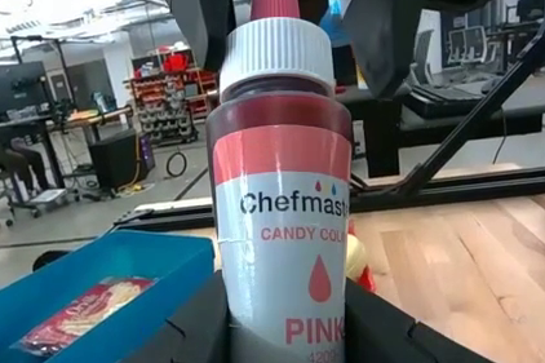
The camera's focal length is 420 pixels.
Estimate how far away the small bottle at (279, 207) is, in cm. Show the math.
Physical size ~ 2.4 cm
Edges: (215, 207), (348, 207)
Size in the image = 348 - 215 = 133 px
Depth = focal length * physical size / size in the image = 420 * 2.4 / 133 = 7.6 cm
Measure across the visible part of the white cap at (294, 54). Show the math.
Physical size ~ 2.1 cm
Edges: (226, 57), (331, 53)
Size in the image = sqrt((331 - 226)**2 + (57 - 53)**2) = 105 px
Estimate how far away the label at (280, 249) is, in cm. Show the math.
Physical size ~ 2.2 cm
Edges: (221, 249), (345, 249)
Size in the image = 345 - 221 = 124 px
Depth = focal length * physical size / size in the image = 420 * 2.2 / 124 = 7.5 cm
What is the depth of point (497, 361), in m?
0.331
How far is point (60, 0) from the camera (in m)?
5.021
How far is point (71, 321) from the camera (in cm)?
46.0
